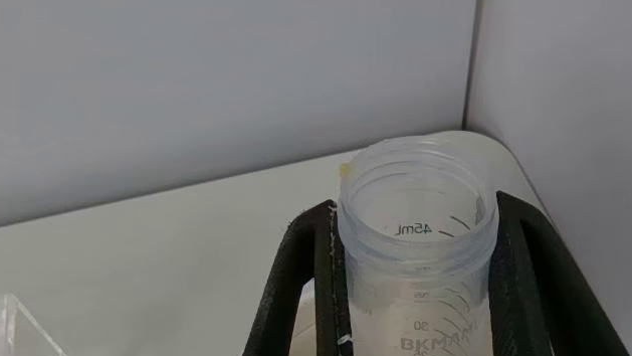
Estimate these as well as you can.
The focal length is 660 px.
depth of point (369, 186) Approximately 12.8cm
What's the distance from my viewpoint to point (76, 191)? Approximately 32.2cm
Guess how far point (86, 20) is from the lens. Approximately 26.4cm
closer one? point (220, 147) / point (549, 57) Point (549, 57)
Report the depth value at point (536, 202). Approximately 28.4cm
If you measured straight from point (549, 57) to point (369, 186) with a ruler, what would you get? Approximately 15.4cm
